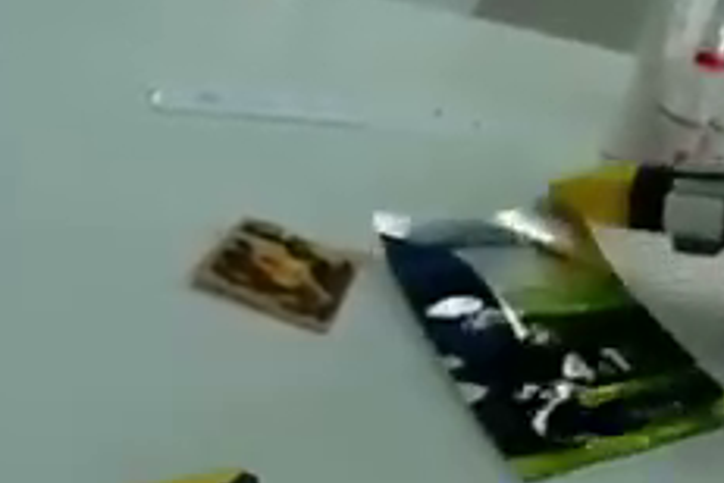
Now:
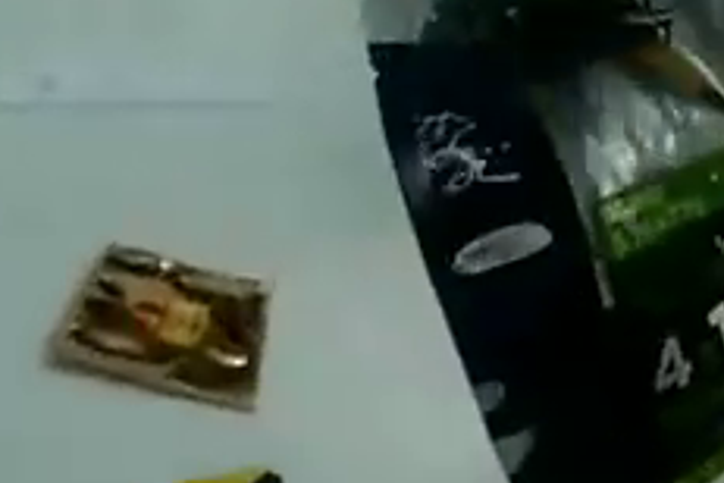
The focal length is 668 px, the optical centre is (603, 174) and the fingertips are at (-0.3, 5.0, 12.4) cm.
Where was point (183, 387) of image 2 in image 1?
[283, 312]
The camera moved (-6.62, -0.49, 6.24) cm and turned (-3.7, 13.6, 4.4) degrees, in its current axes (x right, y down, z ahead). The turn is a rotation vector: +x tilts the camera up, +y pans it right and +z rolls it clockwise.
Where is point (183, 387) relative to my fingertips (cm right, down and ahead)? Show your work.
In image 1: (283, 312)
Lens distortion: too large to triangulate
Depth ≈ 14.6 cm
Right of the camera ≈ -11.2 cm
Down from the camera ≈ 5.7 cm
Offset = (right, down, depth) − fingertips = (-11.2, 5.7, 14.6) − (-0.3, 5.0, 12.4) = (-10.9, 0.7, 2.2) cm
Between the fingers? no
